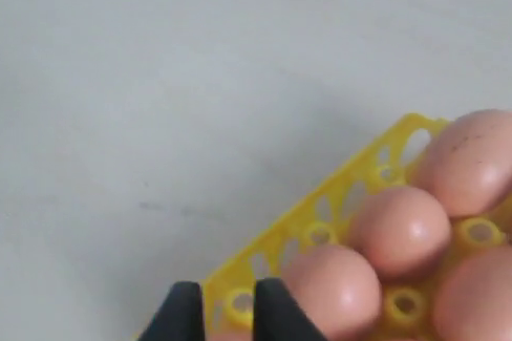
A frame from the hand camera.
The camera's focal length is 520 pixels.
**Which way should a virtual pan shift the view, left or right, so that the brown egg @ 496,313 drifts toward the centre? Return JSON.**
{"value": "right"}

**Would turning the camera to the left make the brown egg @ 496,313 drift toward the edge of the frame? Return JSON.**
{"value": "yes"}

